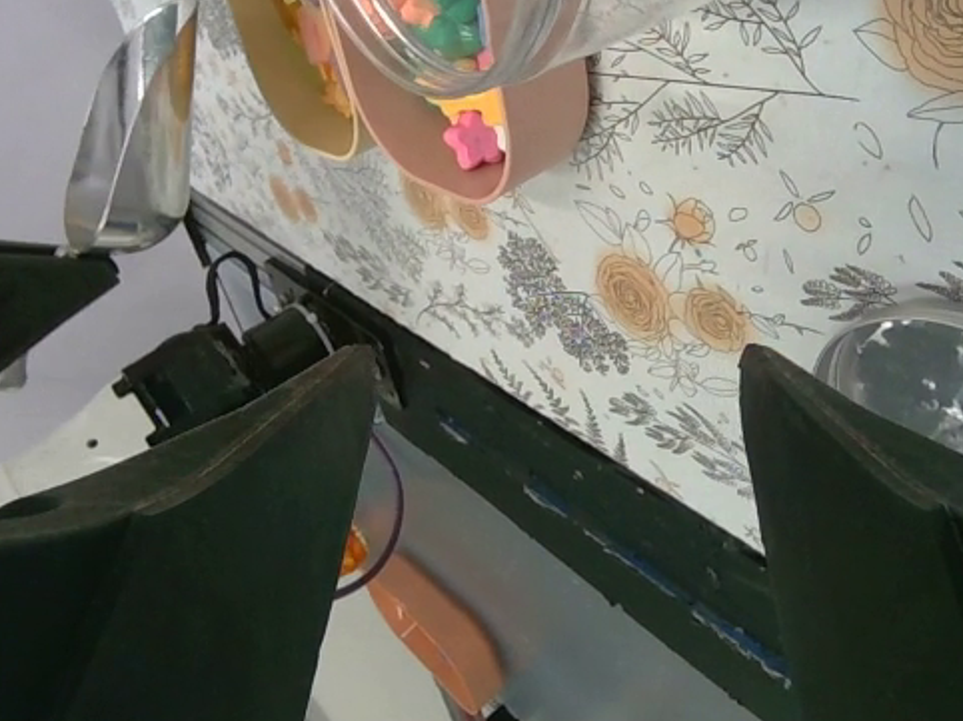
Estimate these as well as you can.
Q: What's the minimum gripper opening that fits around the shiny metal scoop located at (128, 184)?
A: 4.1 cm
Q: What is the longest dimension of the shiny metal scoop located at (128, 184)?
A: 9.2 cm
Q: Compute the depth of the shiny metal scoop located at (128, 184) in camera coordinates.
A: 31.9 cm
